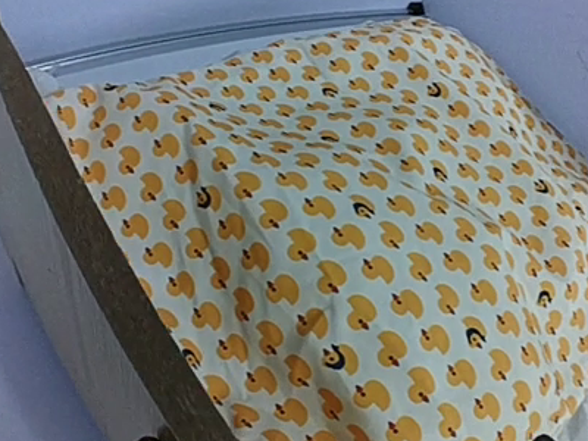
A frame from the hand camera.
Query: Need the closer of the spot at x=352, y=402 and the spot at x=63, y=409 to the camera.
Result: the spot at x=352, y=402
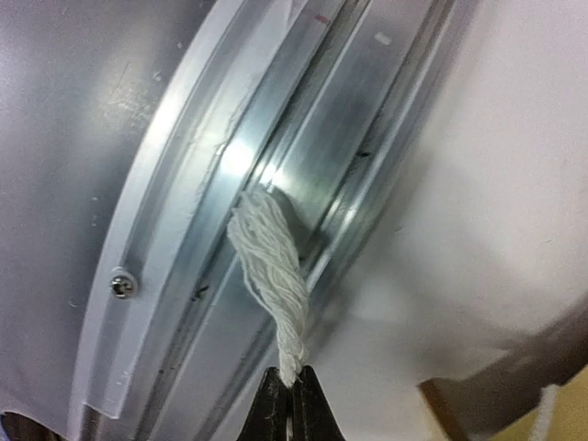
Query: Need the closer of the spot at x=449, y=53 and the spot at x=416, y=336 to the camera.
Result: the spot at x=449, y=53
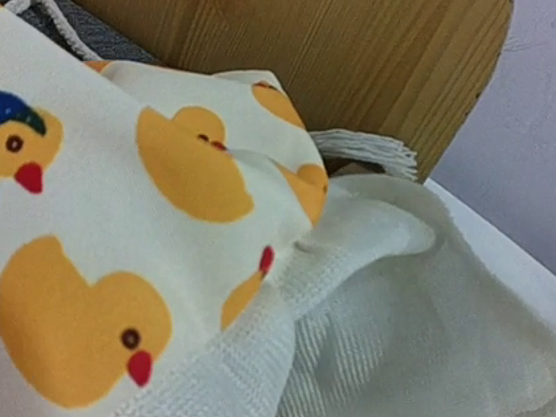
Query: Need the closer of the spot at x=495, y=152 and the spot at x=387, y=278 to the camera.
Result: the spot at x=387, y=278
